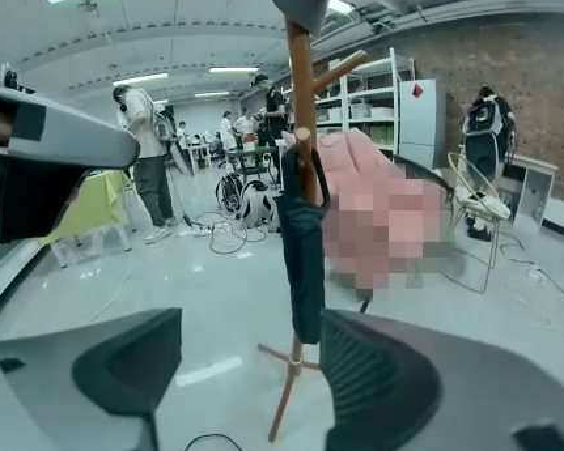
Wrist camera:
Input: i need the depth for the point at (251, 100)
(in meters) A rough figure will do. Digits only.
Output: 4.7
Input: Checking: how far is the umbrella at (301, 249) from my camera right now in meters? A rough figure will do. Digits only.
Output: 0.3
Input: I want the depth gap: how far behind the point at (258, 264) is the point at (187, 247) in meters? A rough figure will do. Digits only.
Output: 0.2
